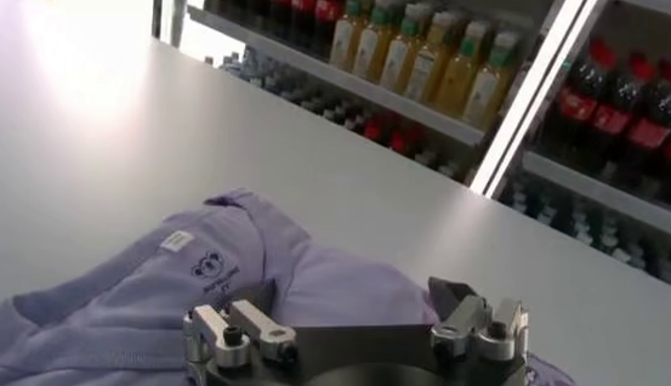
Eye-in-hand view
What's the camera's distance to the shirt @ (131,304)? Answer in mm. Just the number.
181
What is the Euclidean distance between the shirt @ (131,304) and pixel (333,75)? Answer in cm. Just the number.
91
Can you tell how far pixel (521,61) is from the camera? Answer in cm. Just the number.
89
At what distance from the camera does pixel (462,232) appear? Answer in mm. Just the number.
344
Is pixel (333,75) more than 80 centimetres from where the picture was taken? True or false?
true
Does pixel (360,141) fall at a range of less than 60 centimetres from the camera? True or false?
true
